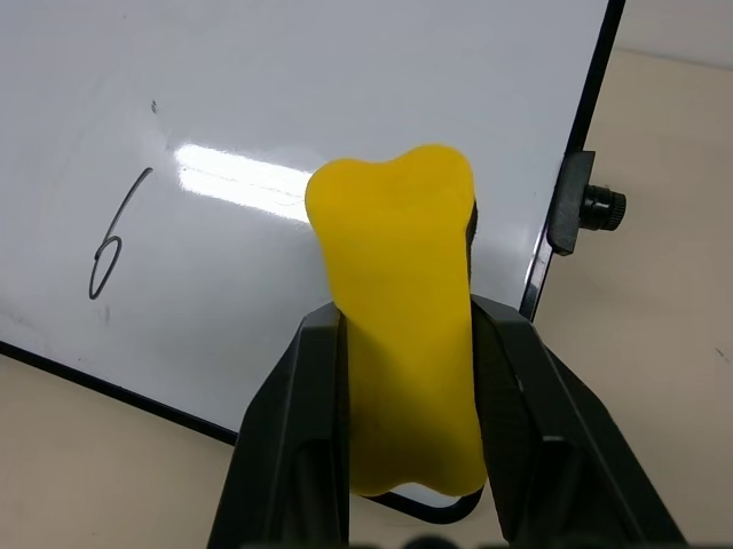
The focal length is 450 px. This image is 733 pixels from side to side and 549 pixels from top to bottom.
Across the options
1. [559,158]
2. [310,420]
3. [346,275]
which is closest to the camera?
[310,420]

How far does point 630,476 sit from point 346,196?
66mm

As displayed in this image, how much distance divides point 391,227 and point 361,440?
0.043 m

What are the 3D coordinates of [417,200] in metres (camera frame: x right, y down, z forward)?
(0.011, -0.015, 0.090)

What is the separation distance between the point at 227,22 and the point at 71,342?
12.3 cm

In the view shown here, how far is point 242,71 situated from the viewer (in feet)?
0.503

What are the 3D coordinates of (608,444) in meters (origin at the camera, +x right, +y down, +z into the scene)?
(0.035, 0.024, 0.063)

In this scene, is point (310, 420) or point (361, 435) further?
point (361, 435)

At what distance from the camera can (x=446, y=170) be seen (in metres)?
0.092

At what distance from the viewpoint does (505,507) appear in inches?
2.88

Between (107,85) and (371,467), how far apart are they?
0.157 metres

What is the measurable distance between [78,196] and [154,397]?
0.243 ft

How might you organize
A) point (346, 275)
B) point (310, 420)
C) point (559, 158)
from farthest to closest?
1. point (559, 158)
2. point (346, 275)
3. point (310, 420)

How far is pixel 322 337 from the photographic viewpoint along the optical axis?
78 mm

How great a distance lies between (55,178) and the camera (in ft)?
0.513

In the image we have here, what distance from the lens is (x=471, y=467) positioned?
90mm

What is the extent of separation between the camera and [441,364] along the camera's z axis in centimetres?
8.5

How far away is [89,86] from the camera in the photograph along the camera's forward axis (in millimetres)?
161

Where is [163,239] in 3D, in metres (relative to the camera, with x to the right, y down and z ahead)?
(-0.064, -0.011, 0.148)

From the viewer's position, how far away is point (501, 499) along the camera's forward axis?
2.95 inches

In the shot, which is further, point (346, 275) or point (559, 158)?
point (559, 158)

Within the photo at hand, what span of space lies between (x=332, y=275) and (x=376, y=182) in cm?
2.1
